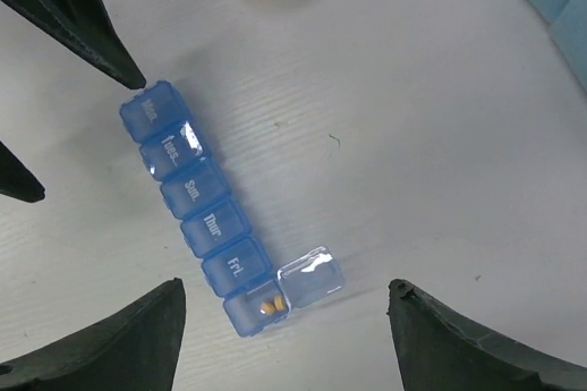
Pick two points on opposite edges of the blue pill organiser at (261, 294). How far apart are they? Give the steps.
Physical size: about 16.5 cm
Opposite edges: (162, 82), (293, 309)
Apparent size = sqrt((293 - 162)^2 + (309 - 82)^2) = 262 px
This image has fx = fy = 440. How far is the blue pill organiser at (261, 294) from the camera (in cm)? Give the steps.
Distance = focal length * physical size / apparent size = 440 * 16.5 / 262 = 27.7 cm
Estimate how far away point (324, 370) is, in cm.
29.4
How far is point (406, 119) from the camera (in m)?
0.28
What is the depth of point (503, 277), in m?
0.27
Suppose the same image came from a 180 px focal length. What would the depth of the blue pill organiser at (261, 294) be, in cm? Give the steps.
Distance = focal length * physical size / apparent size = 180 * 16.5 / 262 = 11.3 cm
